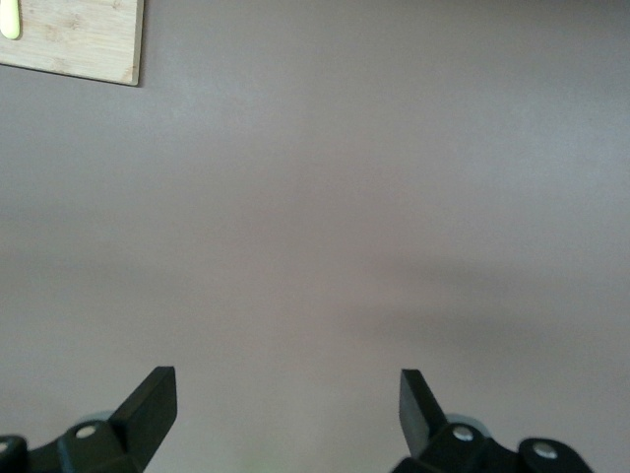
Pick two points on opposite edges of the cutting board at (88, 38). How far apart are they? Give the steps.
Actual size: about 16.1 cm
Edge pixels: (21, 34), (140, 42)
Size in pixels = sqrt((140 - 21)^2 + (42 - 34)^2) = 119 px
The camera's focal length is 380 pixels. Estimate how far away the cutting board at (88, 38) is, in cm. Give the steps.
Distance from the camera = focal length * actual size / size in pixels = 380 * 16.1 / 119 = 51.4 cm
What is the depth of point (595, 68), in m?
0.502
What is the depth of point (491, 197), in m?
0.541
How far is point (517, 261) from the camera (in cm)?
55.8
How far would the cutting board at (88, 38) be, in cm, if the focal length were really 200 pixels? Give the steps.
Distance from the camera = focal length * actual size / size in pixels = 200 * 16.1 / 119 = 27.1 cm
